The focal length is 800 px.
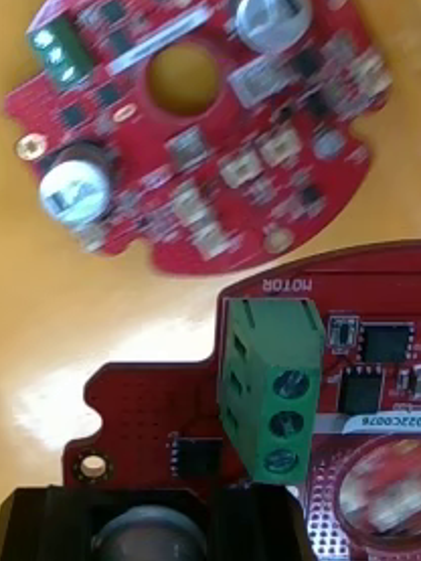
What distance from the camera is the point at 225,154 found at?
0.20 metres

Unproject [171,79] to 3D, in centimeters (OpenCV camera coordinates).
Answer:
(-1.0, -5.1, 19.7)

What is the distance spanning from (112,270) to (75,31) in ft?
0.24

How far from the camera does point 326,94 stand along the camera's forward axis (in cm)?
19.6

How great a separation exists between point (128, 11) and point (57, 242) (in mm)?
71

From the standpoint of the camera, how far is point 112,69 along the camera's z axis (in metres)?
0.19

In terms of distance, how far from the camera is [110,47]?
0.19 m

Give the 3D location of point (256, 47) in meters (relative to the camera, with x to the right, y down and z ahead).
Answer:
(0.011, -0.053, 0.178)

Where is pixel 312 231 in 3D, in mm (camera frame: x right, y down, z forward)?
(27, -13, 214)

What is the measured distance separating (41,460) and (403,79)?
168 millimetres

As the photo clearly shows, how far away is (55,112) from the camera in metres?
0.20

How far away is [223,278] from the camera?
237 mm

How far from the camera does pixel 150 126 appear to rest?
7.83 inches

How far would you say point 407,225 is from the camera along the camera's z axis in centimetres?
23.1

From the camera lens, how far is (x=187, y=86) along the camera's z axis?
19.8 cm

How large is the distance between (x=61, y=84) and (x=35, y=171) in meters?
0.03
